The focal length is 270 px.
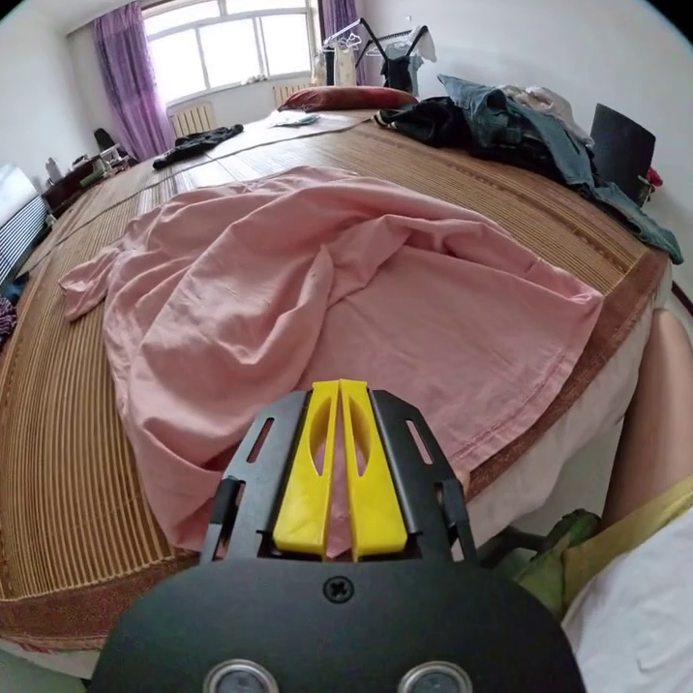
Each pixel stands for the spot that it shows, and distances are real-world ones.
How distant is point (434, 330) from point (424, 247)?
15.6cm

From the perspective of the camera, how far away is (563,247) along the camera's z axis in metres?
0.488

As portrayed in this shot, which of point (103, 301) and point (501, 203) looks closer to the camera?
point (103, 301)

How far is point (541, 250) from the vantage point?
475 mm

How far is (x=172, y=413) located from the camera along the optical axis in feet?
0.736

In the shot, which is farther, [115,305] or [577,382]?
[115,305]

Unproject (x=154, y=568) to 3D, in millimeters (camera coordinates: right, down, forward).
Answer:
(-191, 212, 168)

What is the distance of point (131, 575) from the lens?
0.160 meters

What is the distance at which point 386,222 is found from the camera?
1.283 feet

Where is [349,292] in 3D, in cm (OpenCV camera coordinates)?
(0.5, -7.4, 37.4)

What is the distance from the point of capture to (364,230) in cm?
40.0

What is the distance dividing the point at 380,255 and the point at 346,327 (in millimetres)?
137

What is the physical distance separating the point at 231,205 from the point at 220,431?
1.430 ft

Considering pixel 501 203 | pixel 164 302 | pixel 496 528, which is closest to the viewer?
pixel 496 528

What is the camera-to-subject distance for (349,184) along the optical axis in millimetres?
407

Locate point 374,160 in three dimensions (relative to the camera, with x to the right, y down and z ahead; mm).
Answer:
(91, -604, 783)

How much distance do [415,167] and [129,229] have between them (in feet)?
2.764

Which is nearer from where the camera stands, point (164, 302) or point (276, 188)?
point (164, 302)

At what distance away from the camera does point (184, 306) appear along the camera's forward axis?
0.311 meters

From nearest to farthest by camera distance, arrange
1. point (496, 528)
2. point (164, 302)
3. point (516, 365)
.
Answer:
point (496, 528) → point (516, 365) → point (164, 302)

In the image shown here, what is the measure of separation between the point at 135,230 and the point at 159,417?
0.642m

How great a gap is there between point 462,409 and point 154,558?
356mm

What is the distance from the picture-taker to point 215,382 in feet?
0.868
